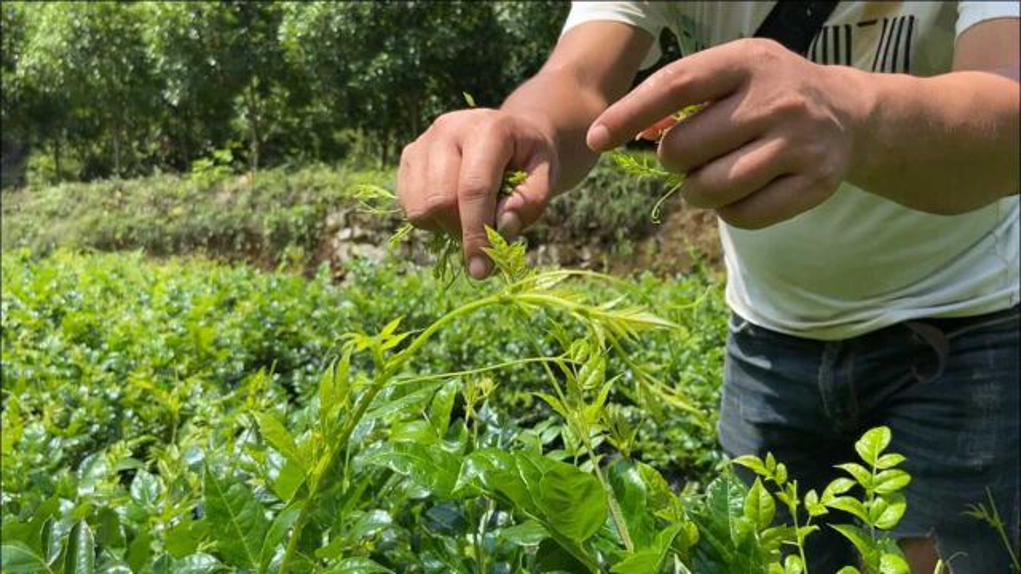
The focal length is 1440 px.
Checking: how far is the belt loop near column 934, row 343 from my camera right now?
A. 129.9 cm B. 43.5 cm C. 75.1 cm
A.
